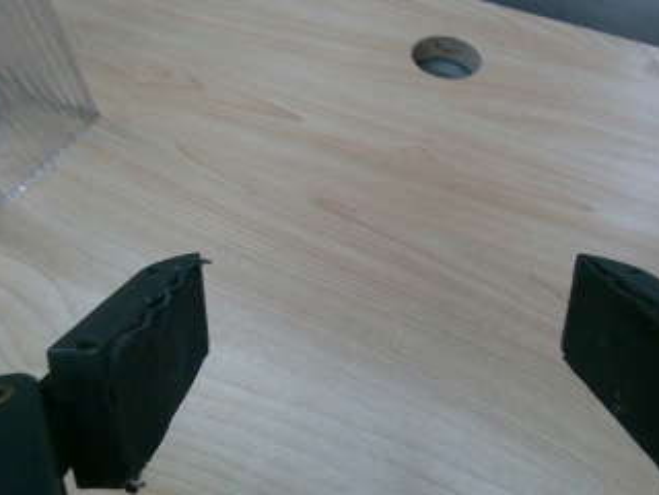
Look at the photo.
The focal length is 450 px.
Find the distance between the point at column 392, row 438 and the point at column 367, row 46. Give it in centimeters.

About 26.1 cm.

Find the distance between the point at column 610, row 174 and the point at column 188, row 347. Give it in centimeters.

About 26.4 cm.

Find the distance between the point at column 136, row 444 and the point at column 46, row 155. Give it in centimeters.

About 23.5 cm.

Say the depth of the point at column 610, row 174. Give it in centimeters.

About 25.7 cm.

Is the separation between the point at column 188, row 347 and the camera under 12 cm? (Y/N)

Y.

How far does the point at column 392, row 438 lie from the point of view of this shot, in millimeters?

About 179 mm.

